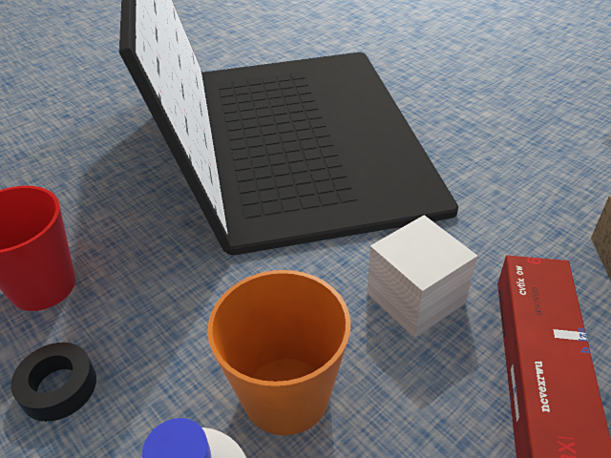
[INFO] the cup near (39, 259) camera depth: 45.8 cm.
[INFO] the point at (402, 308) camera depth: 46.3 cm.
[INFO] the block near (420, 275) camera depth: 43.8 cm.
